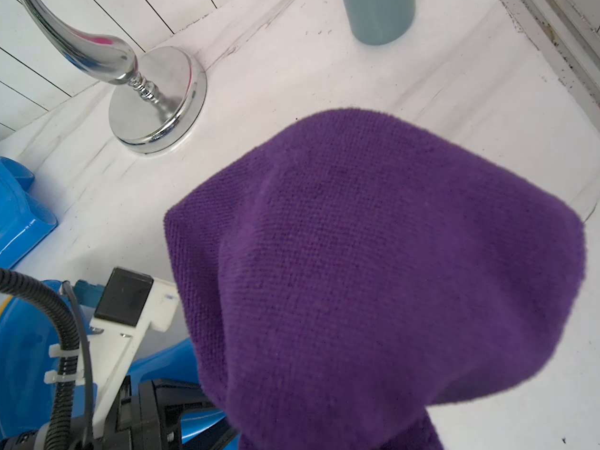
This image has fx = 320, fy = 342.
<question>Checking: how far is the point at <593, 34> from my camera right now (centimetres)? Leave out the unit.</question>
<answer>31.2</answer>
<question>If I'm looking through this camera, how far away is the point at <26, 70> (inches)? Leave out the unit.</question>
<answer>20.5</answer>
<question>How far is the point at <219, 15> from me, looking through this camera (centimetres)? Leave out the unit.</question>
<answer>49.0</answer>
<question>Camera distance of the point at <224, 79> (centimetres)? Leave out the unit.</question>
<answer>44.3</answer>
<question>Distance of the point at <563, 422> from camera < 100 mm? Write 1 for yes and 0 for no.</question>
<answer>0</answer>
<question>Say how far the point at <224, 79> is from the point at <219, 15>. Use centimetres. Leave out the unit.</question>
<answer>12.0</answer>
